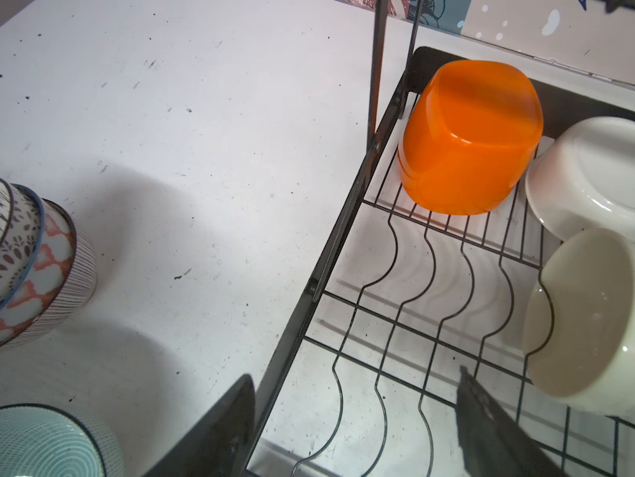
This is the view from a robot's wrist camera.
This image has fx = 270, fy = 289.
### Which side of the frame should the arm head for if it wants to touch the plain orange bowl at x=468, y=136: right or left?
right

### Want the striped bowl at x=79, y=280 closer to the image centre? Push it from which side, right or left?
left

### If the photo were rotated 180 degrees, which side would the plain orange bowl at x=468, y=136 end up on, left or right?
left

### Which way should a virtual pan shift the view, right or left, so that the cream bowl at x=621, y=326 drifts toward the edge?
left

### To put the white bowl at x=609, y=173 at the image centre by sliding the object itself, should it move right or left?
left

